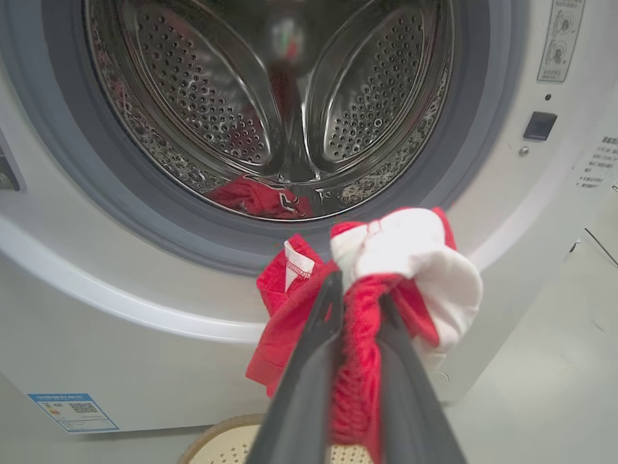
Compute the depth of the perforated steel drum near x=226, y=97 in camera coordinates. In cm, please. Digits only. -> 54.5
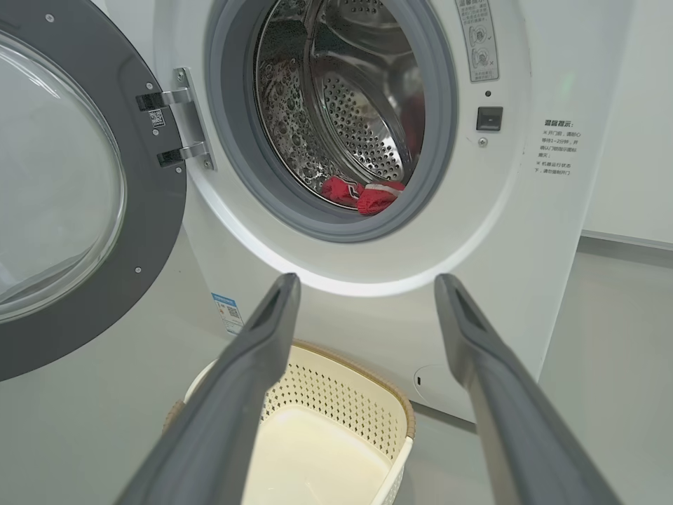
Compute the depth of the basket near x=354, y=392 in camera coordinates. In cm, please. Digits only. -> 49.9
